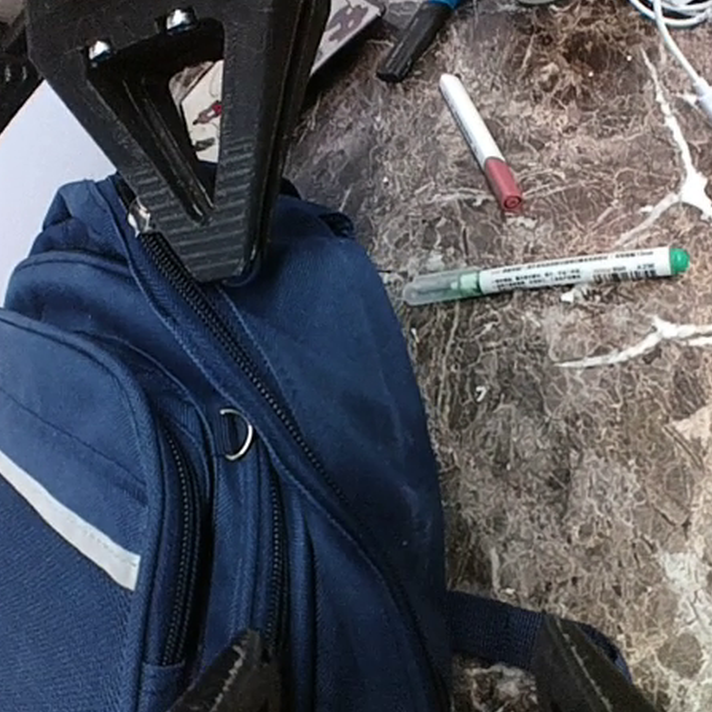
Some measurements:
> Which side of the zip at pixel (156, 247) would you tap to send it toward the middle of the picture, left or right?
left
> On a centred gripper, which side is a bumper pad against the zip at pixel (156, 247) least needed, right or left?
right
